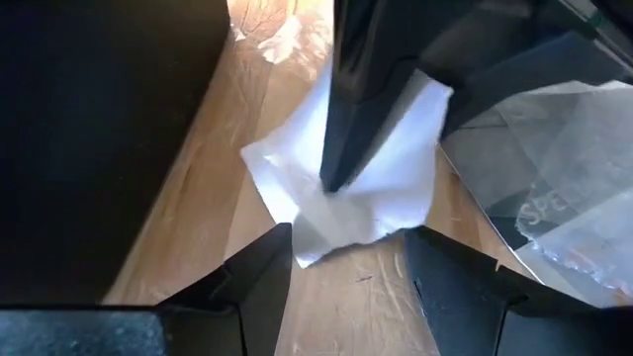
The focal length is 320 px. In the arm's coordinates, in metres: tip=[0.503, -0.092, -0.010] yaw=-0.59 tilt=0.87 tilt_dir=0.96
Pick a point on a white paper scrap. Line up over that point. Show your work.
White paper scrap: at (401, 178)
Going straight down, the gripper lands at: (348, 236)
Offset right in the image ≈ 0.019 m
Offset up in the image ≈ 0.018 m
Image right, in the arm's axes = (cos(yaw), sin(yaw)) = (cos(-0.59), sin(-0.59)) = (0.831, -0.556)
Image up, in the arm's axes = (-sin(yaw), cos(yaw)) = (0.556, 0.831)
Move = offset right × image right + offset up × image up = 0.019 × (0.831, -0.556) + 0.018 × (0.556, 0.831) = (0.026, 0.004) m
Target = tip + move = (0.503, -0.092) + (0.026, 0.004) = (0.529, -0.088) m
Distance to move = √(0.026² + 0.004²) = 0.026 m
Lined up before moving (within 0.02 m)? 0.026 ≥ 0.02, so no
